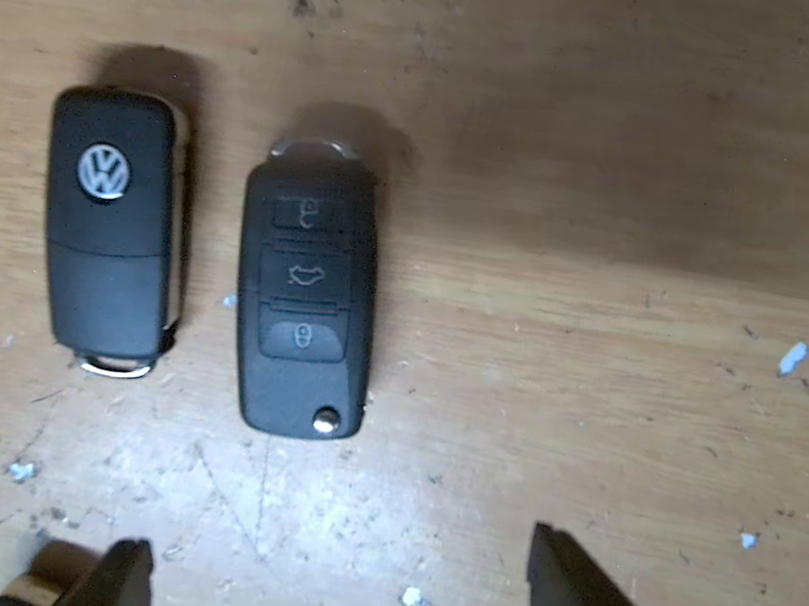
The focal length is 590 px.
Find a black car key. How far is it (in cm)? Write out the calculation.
Pixel: (307, 241)
Edge pixels: (239, 286), (374, 292)
Span in the image = √((374 − 239)² + (292 − 286)²) = 135 px
Real span ≈ 3.1 cm
Depth = focal length × real span ÷ span in the image = 590 × 3.1 ÷ 135 = 13.5 cm
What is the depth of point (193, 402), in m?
0.164
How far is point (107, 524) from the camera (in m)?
0.173
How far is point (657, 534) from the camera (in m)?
0.151
